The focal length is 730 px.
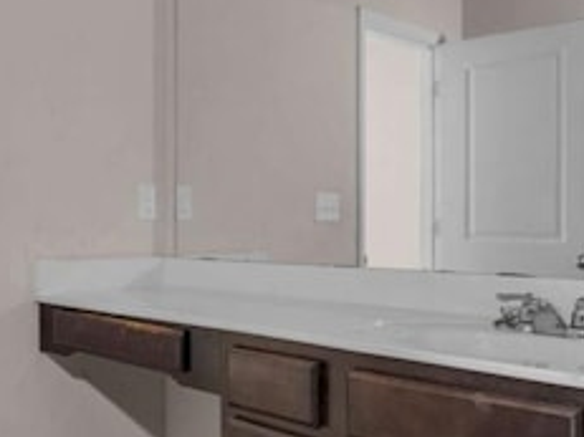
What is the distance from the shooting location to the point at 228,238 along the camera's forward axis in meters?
2.35

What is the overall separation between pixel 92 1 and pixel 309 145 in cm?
81

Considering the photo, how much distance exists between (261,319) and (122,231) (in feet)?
2.71

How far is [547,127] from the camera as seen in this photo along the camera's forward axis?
1.84 meters

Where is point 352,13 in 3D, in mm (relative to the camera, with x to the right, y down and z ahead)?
(148, -570, 2142)

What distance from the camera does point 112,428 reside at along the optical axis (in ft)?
7.52

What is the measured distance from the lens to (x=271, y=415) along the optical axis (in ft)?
5.02

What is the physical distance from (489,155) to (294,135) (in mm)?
599

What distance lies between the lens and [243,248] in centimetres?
231

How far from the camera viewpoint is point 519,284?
1819mm

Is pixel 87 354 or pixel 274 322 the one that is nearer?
pixel 274 322

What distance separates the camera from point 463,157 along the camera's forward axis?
197 cm

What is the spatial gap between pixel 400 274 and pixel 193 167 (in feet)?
2.60

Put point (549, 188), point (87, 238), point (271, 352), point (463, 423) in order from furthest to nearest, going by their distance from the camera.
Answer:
point (87, 238)
point (549, 188)
point (271, 352)
point (463, 423)

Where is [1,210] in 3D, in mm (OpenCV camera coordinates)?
(-823, -21, 1955)

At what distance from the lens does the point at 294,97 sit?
230 cm

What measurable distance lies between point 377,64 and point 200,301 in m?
0.81

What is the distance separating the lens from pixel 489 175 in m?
1.91

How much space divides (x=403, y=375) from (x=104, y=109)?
133 centimetres

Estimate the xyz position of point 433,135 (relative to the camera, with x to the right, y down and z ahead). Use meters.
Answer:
(0.34, -0.21, 2.03)

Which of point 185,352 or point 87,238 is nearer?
point 185,352

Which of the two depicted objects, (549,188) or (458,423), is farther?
(549,188)

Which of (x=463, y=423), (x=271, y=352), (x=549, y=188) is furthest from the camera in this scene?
(x=549, y=188)
